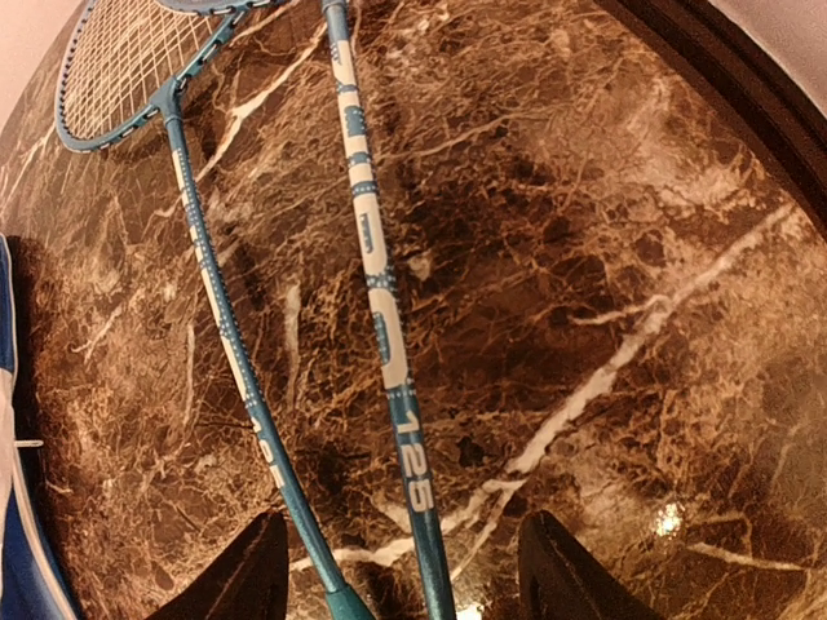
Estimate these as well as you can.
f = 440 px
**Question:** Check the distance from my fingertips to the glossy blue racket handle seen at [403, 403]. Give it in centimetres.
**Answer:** The glossy blue racket handle seen at [403, 403] is 3.1 cm away.

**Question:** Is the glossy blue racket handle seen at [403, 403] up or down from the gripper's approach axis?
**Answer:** In the end effector's frame, pointing straight at the glossy blue racket handle seen at [403, 403] requires the gripper to move up.

